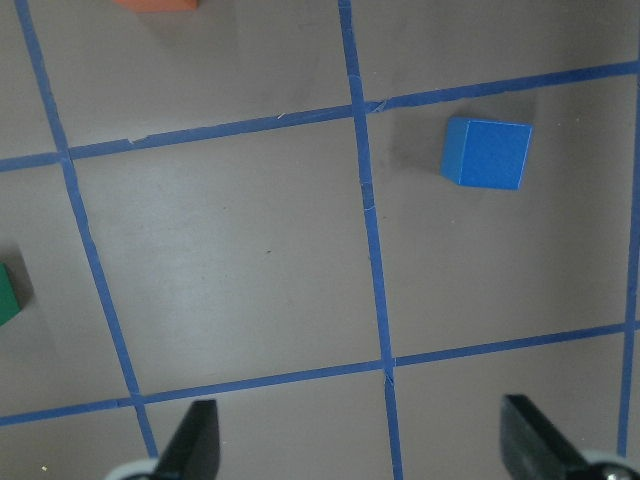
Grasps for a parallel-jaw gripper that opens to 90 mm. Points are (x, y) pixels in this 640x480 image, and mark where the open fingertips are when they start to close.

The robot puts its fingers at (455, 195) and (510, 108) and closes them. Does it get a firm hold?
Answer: Yes

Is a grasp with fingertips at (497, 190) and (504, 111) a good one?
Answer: Yes

